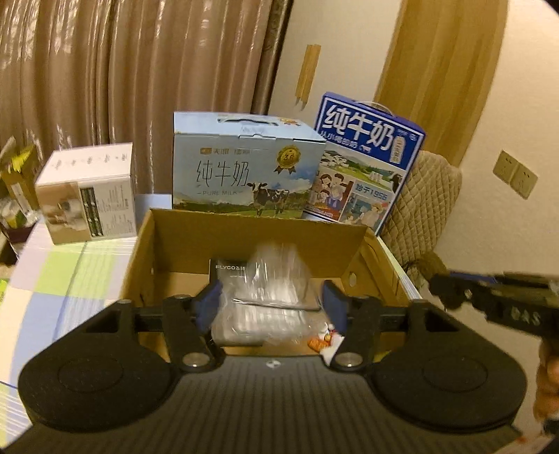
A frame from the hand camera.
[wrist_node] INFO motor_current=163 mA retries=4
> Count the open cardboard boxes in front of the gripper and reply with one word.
One
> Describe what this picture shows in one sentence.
A black gripper reaches toward an open brown box holding a clear plastic package, with several other boxes behind it and curtains in the background.
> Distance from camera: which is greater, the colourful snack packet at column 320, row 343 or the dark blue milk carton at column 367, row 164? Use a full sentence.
In terms of distance to the camera, between the colourful snack packet at column 320, row 343 and the dark blue milk carton at column 367, row 164 the larger belongs to the dark blue milk carton.
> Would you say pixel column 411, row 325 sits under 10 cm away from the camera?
yes
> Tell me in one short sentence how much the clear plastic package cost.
I can't tell its price from the photo.
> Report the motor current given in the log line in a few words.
163 mA
